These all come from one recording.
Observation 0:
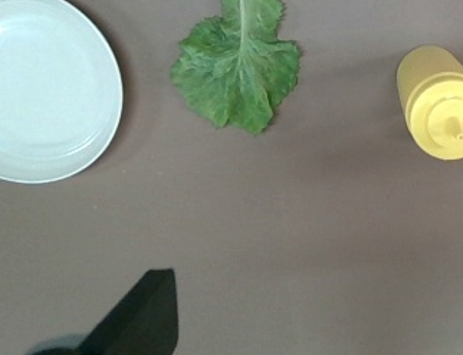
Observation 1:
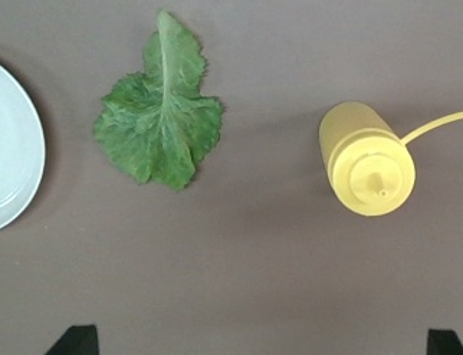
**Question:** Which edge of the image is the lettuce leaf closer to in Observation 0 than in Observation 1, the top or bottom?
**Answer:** top

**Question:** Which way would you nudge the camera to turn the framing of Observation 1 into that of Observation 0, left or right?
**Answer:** left

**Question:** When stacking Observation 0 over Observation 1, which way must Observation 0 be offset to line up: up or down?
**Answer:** down

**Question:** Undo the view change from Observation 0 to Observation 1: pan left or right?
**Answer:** left

